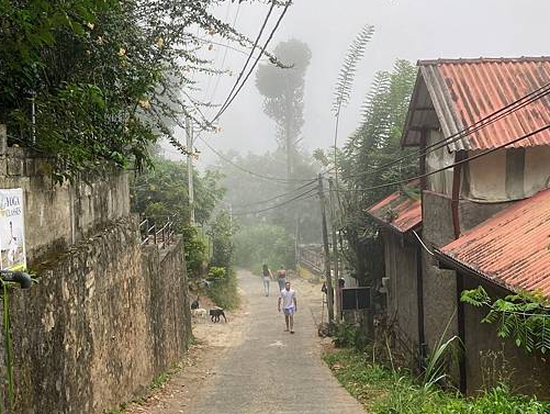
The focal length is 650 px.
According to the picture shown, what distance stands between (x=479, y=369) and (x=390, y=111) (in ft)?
35.8

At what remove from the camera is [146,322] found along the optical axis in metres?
11.4

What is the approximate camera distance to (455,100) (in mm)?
11757

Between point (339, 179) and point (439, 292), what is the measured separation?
10.6m

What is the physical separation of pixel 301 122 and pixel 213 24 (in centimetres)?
5067

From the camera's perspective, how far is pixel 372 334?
19.0 meters

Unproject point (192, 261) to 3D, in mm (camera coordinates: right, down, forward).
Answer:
(-2939, 1959, 23098)

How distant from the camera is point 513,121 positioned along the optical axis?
1140cm

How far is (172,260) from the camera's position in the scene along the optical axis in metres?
16.2

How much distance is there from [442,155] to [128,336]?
6.89m

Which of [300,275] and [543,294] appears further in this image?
[300,275]

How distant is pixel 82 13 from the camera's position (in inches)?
204

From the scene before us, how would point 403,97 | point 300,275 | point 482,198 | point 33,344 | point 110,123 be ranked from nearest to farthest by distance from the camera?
point 33,344, point 110,123, point 482,198, point 403,97, point 300,275

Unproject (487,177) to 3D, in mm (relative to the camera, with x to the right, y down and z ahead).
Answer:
(3687, -513, 11312)

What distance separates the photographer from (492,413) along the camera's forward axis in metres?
5.73

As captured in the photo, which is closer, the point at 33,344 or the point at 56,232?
the point at 33,344

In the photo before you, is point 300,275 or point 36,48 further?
point 300,275

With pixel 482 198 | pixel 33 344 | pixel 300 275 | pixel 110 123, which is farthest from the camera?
pixel 300 275

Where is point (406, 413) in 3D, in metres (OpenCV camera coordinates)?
(1.45, 2.27, 7.17)

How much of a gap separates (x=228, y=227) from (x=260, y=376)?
16.6 metres

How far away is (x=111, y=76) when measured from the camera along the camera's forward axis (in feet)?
29.0

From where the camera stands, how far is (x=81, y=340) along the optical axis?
726 cm

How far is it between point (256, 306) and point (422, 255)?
15.8 m
